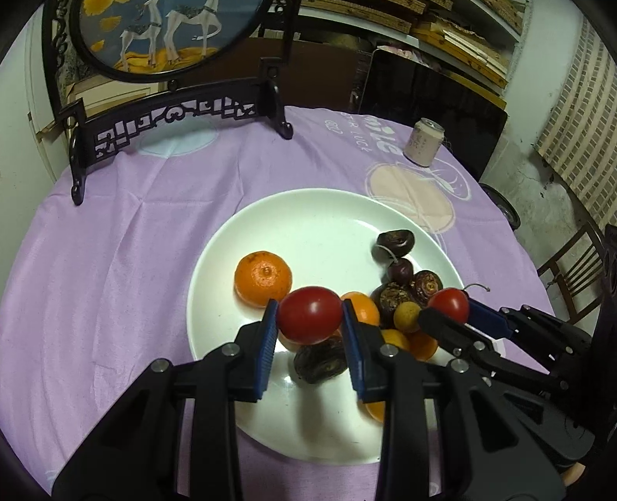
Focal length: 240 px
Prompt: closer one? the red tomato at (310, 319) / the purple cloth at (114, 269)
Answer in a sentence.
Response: From the camera's viewpoint, the closer of the red tomato at (310, 319) and the purple cloth at (114, 269) is the red tomato.

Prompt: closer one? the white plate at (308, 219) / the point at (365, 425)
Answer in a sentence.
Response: From the camera's viewpoint, the closer of the white plate at (308, 219) and the point at (365, 425) is the point at (365, 425).

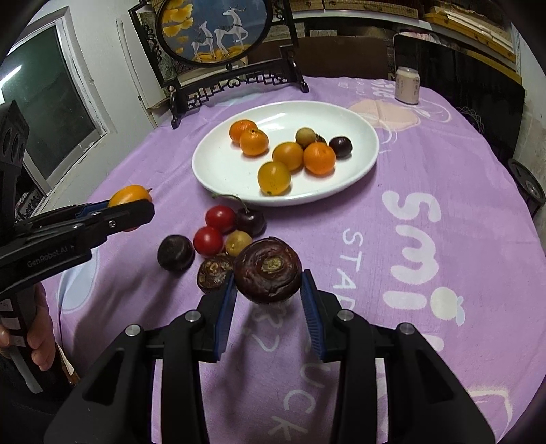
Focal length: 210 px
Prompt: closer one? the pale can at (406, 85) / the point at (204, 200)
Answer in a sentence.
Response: From the camera's viewpoint, the closer of the pale can at (406, 85) and the point at (204, 200) is the point at (204, 200).

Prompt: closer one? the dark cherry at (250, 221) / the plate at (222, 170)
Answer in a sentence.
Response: From the camera's viewpoint, the closer of the dark cherry at (250, 221) and the plate at (222, 170) is the dark cherry.

